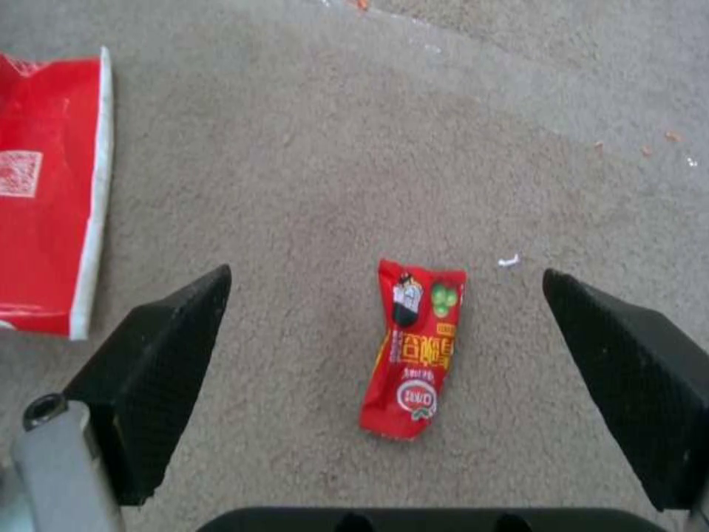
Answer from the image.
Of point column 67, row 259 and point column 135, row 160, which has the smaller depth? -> Point column 67, row 259.
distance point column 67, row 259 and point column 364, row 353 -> 166 mm.
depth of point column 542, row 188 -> 236 mm.
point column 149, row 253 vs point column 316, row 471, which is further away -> Point column 149, row 253.
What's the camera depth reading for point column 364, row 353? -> 201 mm.
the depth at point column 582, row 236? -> 226 mm.
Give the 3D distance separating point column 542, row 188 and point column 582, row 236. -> 34 mm.
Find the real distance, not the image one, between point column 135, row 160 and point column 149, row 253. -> 55 mm.
